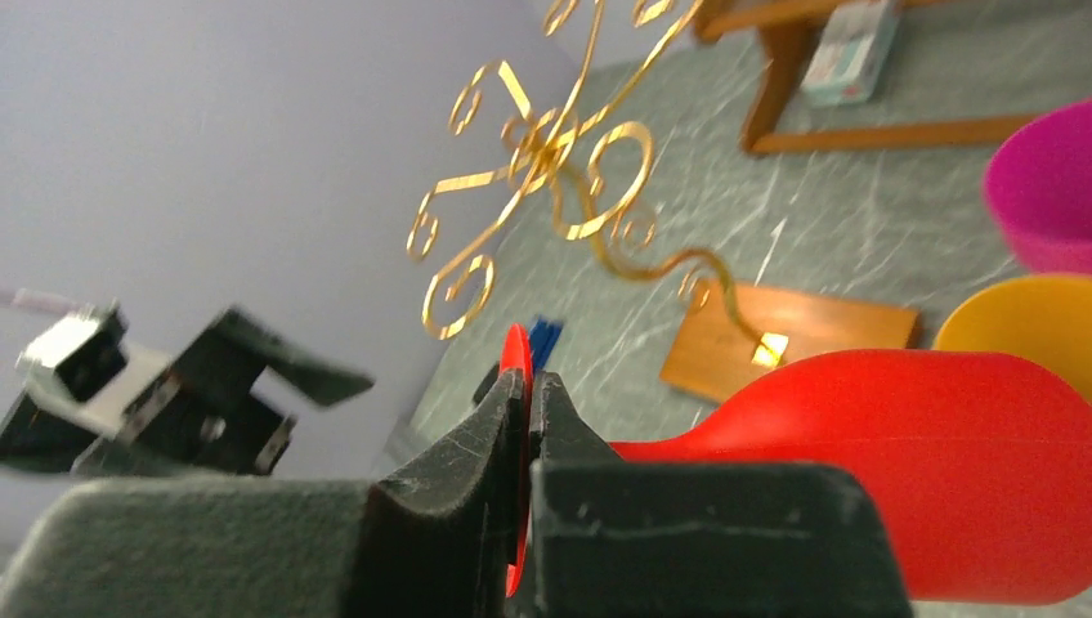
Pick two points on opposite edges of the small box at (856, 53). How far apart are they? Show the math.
True size: about 6.5 cm
Edges: (821, 40), (882, 63)
Apparent size = sqrt((882 - 821)^2 + (63 - 40)^2) = 65 px
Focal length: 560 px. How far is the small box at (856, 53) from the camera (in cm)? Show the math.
Distance = focal length * true size / apparent size = 560 * 6.5 / 65 = 56.0 cm
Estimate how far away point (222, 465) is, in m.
0.375
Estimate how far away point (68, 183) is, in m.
0.633
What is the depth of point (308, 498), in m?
0.032
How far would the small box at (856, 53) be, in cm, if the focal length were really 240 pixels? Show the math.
Distance = focal length * true size / apparent size = 240 * 6.5 / 65 = 24.0 cm
